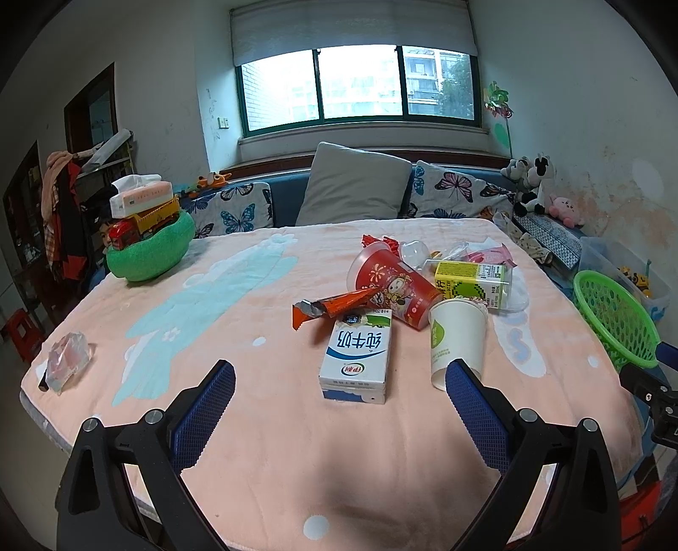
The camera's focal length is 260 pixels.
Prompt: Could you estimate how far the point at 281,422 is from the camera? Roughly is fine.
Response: 23 cm

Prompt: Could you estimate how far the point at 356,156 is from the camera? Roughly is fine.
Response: 119 cm

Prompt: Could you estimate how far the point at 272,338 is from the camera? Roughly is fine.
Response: 34 cm

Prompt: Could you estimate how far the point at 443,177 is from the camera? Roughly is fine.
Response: 116 cm

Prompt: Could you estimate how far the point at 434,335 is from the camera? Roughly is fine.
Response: 26 cm

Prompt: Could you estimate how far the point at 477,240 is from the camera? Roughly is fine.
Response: 55 cm

